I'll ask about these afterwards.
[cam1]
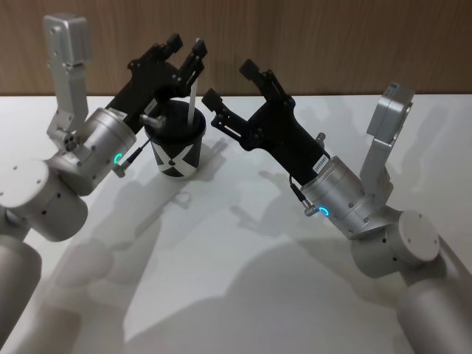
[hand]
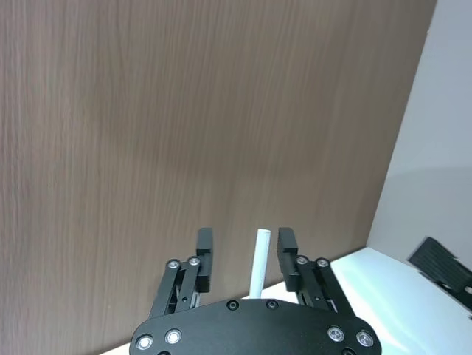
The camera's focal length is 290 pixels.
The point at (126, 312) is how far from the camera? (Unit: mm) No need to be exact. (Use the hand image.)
The point at (126, 312) sits 323mm from the camera.
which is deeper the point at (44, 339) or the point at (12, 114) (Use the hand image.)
Between the point at (44, 339) and the point at (12, 114), the one lying at greater depth is the point at (44, 339).
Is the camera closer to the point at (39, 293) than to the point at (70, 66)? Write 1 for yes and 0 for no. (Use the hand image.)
0
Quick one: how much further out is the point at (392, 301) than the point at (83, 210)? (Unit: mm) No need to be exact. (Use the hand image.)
Seen from the camera, the point at (392, 301) lies further off than the point at (83, 210) by about 285mm.
